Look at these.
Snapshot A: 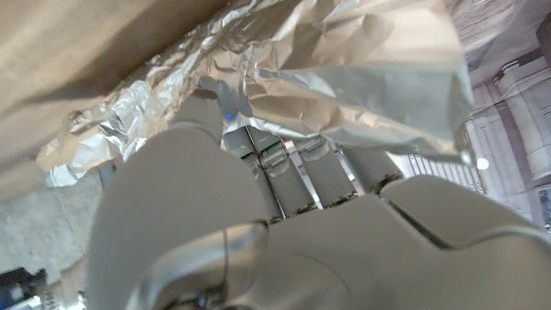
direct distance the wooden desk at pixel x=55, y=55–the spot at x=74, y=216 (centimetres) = 91.3
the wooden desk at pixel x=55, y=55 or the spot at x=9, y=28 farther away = wooden desk at pixel x=55, y=55
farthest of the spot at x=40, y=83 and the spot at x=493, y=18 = spot at x=493, y=18
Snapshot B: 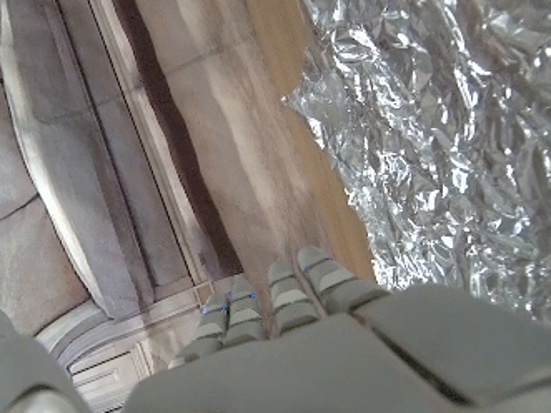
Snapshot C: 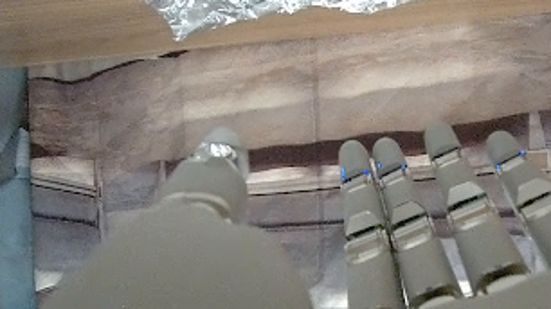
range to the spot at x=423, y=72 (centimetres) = 54.6
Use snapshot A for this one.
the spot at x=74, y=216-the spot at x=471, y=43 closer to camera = spot at x=471, y=43
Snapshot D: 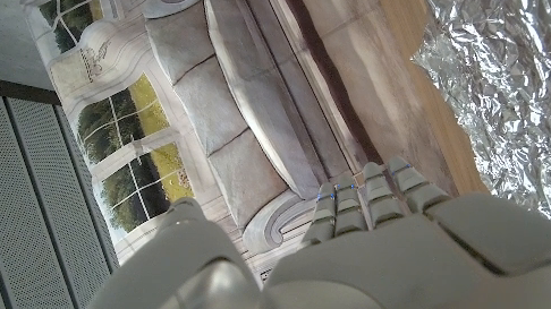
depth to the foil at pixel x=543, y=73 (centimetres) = 20.3
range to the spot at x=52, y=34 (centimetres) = 82.9
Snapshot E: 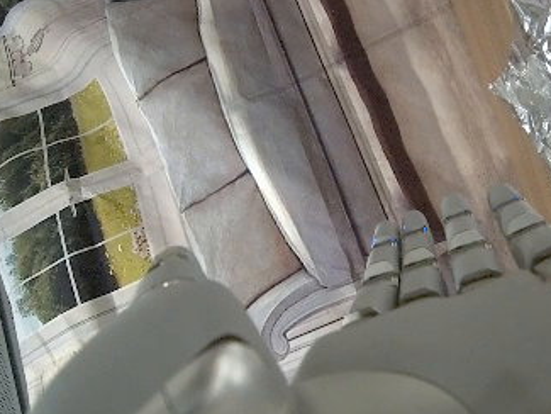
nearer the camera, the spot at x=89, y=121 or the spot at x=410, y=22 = spot at x=410, y=22
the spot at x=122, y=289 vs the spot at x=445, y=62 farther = spot at x=122, y=289
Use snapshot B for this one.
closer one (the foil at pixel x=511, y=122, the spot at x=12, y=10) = foil at pixel x=511, y=122
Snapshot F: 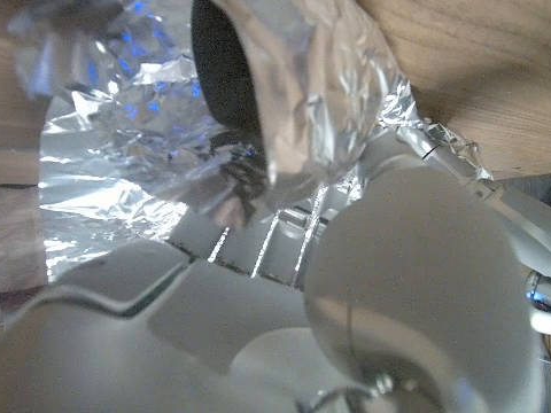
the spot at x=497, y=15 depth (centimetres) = 9.5
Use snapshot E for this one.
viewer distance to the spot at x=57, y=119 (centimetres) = 76.4
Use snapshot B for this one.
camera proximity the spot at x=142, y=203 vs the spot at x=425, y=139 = spot at x=425, y=139
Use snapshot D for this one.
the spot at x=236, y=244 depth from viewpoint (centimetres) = 63.1
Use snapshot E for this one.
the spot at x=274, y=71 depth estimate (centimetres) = 61.5
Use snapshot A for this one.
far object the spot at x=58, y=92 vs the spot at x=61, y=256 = spot at x=61, y=256
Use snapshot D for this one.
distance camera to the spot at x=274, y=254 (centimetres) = 59.2
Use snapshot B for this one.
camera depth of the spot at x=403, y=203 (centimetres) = 29.8
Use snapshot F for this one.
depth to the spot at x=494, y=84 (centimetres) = 14.3
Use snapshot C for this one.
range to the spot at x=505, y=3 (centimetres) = 45.8
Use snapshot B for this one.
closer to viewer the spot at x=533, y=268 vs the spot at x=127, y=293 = spot at x=533, y=268
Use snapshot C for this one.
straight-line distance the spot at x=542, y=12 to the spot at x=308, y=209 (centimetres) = 40.8
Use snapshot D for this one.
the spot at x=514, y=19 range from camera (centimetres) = 21.6
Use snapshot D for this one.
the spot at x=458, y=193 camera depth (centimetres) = 49.4
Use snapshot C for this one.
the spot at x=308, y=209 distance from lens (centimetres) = 61.7
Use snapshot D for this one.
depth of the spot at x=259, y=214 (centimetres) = 61.2
